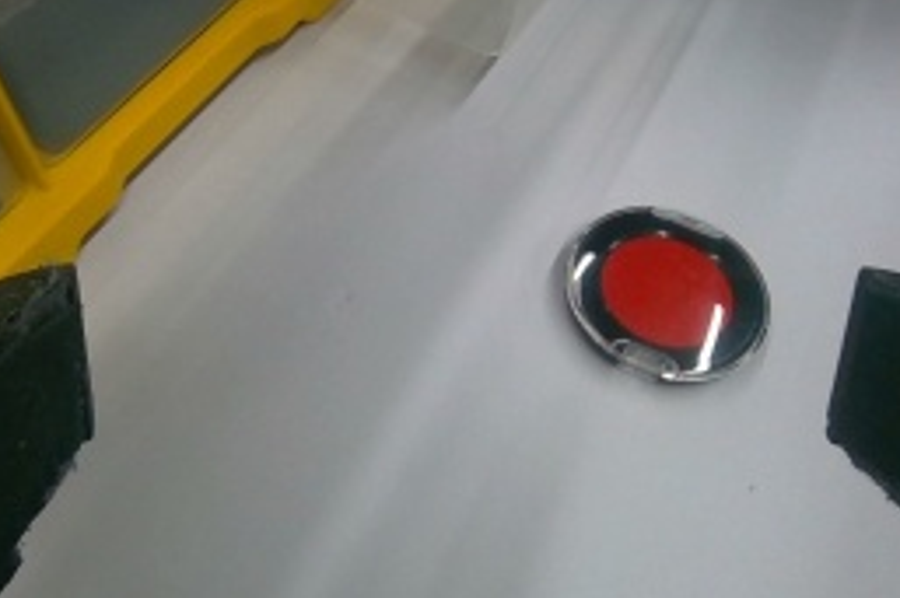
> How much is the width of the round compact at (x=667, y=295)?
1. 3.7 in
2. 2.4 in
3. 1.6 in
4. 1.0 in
2.
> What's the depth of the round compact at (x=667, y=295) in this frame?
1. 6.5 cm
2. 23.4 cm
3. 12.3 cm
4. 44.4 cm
2.
